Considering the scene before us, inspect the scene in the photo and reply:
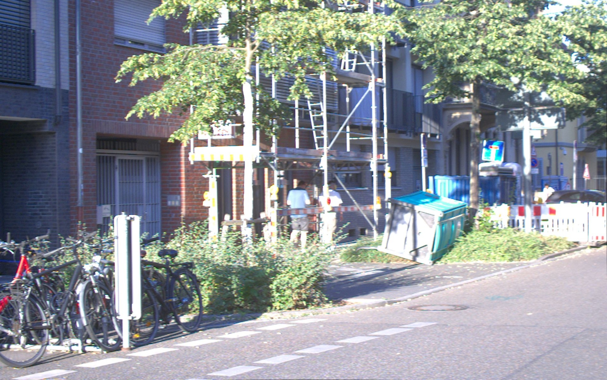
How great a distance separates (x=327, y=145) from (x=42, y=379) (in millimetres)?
20799

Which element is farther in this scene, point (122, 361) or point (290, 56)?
point (290, 56)

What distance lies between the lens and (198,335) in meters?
11.8

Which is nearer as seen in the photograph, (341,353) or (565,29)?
(341,353)

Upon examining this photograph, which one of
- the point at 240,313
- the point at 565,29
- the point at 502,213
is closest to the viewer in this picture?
the point at 240,313

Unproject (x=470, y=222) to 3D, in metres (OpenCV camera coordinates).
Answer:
(3.67, 0.78, 23.51)

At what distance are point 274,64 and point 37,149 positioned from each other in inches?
268

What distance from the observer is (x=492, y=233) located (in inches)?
952

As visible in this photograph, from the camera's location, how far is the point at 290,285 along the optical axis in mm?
13548

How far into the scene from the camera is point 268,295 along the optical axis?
13.5 m

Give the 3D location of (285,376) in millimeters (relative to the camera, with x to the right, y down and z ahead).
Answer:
(-126, 1546, 8878)

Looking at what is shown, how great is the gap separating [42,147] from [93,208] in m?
1.47

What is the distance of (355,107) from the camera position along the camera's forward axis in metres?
30.2

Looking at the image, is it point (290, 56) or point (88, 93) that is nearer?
point (290, 56)

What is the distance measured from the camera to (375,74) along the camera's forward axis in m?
32.8

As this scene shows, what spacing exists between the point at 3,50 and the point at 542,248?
11939 mm

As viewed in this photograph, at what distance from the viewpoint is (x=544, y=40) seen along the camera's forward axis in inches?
859

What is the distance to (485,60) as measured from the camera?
22.8 m

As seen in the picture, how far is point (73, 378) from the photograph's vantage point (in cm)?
922

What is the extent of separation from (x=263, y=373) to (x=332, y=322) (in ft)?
12.6

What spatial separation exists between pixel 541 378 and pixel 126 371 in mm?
3549

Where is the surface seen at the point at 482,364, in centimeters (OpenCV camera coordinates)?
(156, 152, 933)

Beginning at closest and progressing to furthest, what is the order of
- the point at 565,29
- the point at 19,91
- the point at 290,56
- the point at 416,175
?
the point at 290,56 → the point at 19,91 → the point at 565,29 → the point at 416,175
